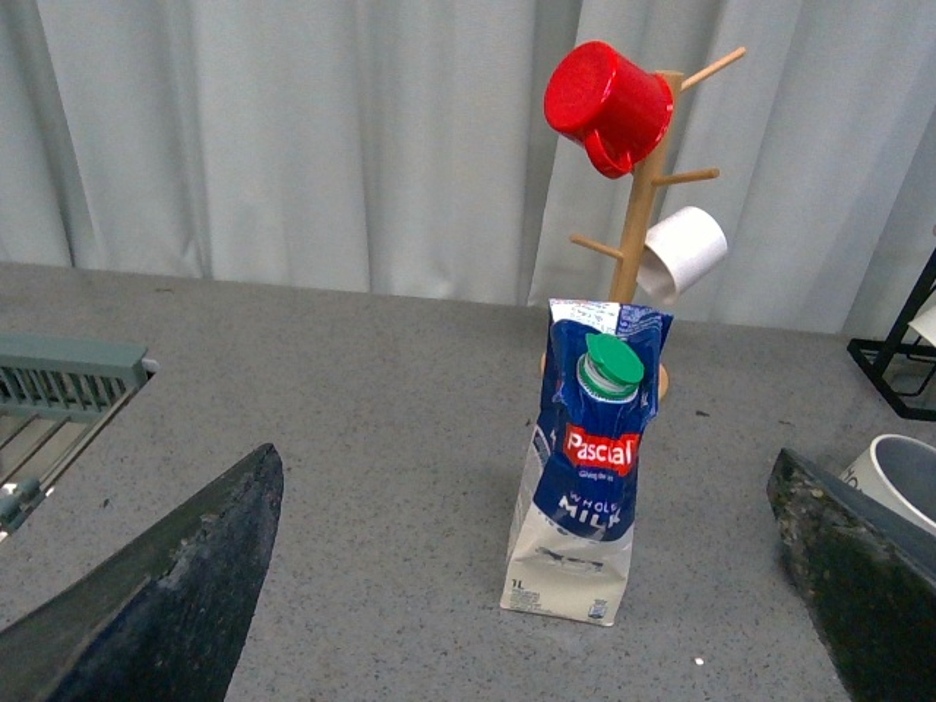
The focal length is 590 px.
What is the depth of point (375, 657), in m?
0.350
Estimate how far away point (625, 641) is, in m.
0.367
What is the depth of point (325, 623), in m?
0.366
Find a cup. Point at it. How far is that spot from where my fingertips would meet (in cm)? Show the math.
Where the fingertips would meet: at (526, 466), depth: about 10.2 cm
Cup: at (612, 106), depth: about 39.6 cm
Forward = object depth - fingertip depth = 39.6 - 10.2 = 29.4 cm
Right of the fingertips: about 8.8 cm
Down from the fingertips: about -19.2 cm
Total distance = sqrt(forward^2 + right^2 + down^2) = sqrt(29.4^2 + 8.8^2 + (-19.2)^2) = 36.2 cm
